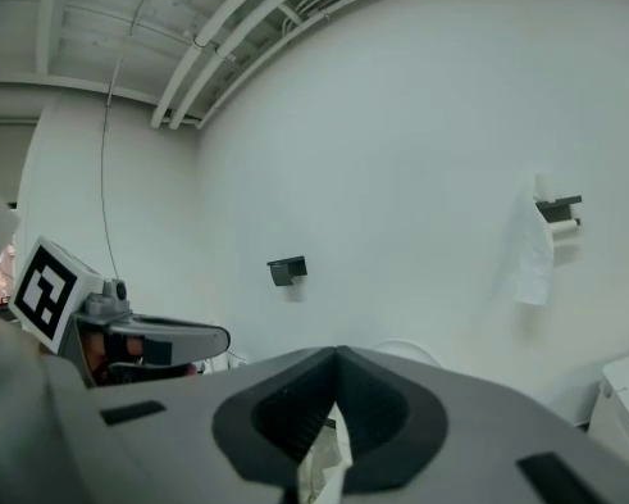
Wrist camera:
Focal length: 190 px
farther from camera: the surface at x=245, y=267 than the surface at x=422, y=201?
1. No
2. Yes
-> 2.
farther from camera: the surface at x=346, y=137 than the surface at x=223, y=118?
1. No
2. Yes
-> 1.
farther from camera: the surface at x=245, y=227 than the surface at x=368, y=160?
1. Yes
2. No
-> 1.
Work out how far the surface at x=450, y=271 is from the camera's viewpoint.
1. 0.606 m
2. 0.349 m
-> 1.
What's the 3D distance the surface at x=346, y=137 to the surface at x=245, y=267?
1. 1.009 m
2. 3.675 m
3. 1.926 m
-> 1.
